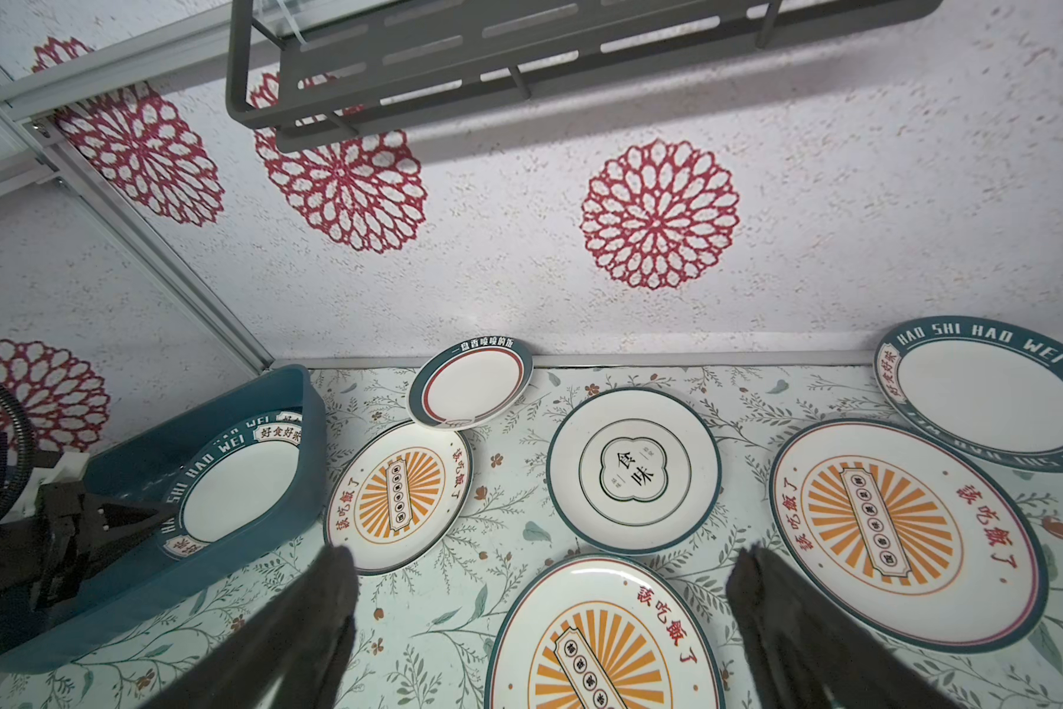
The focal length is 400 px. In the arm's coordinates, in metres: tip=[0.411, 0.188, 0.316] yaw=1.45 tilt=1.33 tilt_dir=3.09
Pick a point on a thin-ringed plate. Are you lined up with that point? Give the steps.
Thin-ringed plate: pixel (602, 641)
Spot straight below the gripper: below the image
Error right in the image ≈ -0.034 m
Error up in the image ≈ 0.057 m
Image right, in the arm's axes = (cos(yaw), sin(yaw)) = (cos(1.45), sin(1.45)) = (0.121, 0.993)
Image up, in the arm's axes = (-sin(yaw), cos(yaw)) = (-0.993, 0.121)
Move = error right × image right + error up × image up = -0.034 × (0.121, 0.993) + 0.057 × (-0.993, 0.121) = (-0.061, -0.027) m
Goal = tip + move = (0.411, 0.188) + (-0.061, -0.027) = (0.350, 0.161) m
Length of the move = √((-0.061)² + (-0.027)²) = 0.067 m
Lined up (within 0.02 m)? 0.067 ≥ 0.02, so no
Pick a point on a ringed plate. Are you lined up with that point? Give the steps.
Ringed plate: pixel (401, 488)
Spot straight below the gripper: below the image
Error right in the image ≈ -0.259 m
Error up in the image ≈ 0.213 m
Image right, in the arm's axes = (cos(yaw), sin(yaw)) = (cos(1.45), sin(1.45)) = (0.121, 0.993)
Image up, in the arm's axes = (-sin(yaw), cos(yaw)) = (-0.993, 0.121)
Move = error right × image right + error up × image up = -0.259 × (0.121, 0.993) + 0.213 × (-0.993, 0.121) = (-0.243, -0.231) m
Goal = tip + move = (0.411, 0.188) + (-0.243, -0.231) = (0.168, -0.043) m
Length of the move = √((-0.243)² + (-0.231)²) = 0.335 m
Lined up (within 0.02 m)? 0.335 ≥ 0.02, so no
